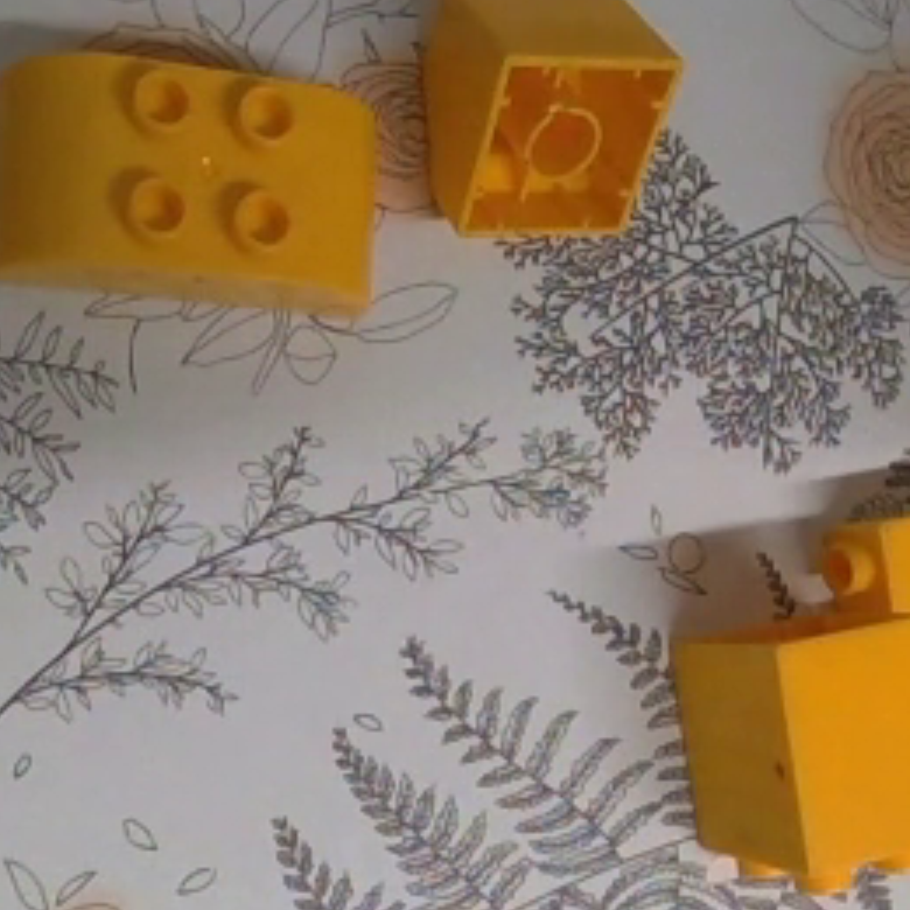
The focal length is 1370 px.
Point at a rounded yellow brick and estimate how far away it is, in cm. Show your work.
Pixel: (180, 173)
Endpoints: (169, 296), (195, 63)
Apparent span = √((195 - 169)² + (296 - 63)²) = 234 px
True span ≈ 3.5 cm
Depth = focal length · true span / apparent span = 1370 · 3.5 / 234 = 20.5 cm
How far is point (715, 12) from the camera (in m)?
0.25
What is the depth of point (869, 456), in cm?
25.9
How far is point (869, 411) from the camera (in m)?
0.26
